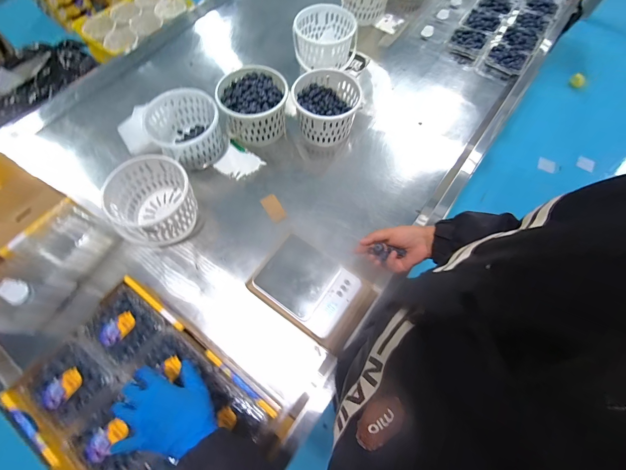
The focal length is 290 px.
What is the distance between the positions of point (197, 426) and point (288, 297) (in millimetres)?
245

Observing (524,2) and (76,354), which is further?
(524,2)

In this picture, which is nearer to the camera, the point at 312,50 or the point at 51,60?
the point at 312,50

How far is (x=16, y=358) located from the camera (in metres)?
0.606

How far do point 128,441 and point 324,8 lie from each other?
1.156 m

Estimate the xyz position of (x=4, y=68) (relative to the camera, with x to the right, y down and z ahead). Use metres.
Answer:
(-1.484, -0.803, 1.380)

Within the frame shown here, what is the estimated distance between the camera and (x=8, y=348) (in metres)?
0.611

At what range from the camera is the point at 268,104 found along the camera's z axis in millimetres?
735

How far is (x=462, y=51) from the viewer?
971 mm

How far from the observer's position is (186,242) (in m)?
0.698

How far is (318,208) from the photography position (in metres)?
0.741

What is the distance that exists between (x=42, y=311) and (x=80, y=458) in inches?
11.49

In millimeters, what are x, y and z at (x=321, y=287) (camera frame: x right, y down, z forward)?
(17, 103, 565)

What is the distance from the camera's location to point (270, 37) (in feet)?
3.821

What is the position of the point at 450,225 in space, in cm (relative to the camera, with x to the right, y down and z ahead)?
(22.5, -1.5, 46.8)

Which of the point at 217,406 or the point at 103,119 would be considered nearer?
the point at 217,406

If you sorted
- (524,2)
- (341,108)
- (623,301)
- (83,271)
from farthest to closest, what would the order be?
(524,2) > (341,108) > (83,271) > (623,301)

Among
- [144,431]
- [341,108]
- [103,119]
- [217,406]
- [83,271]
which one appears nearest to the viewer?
[144,431]

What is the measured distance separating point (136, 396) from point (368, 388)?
357 millimetres

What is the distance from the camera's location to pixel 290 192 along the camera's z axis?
74.5 centimetres

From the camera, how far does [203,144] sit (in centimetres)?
69.5

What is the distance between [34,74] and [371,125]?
1.777 metres

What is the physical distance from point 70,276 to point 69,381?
0.719 ft
